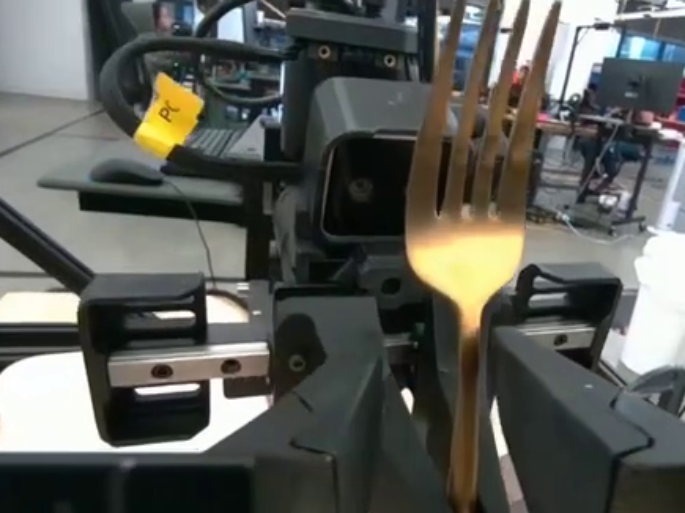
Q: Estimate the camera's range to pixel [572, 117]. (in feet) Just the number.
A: 14
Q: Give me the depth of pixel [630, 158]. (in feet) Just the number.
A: 14
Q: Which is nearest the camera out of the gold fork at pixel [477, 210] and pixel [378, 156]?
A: gold fork at pixel [477, 210]
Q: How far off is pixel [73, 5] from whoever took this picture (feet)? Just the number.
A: 17
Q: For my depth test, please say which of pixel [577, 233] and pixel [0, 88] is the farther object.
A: pixel [0, 88]
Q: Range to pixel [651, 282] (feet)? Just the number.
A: 7
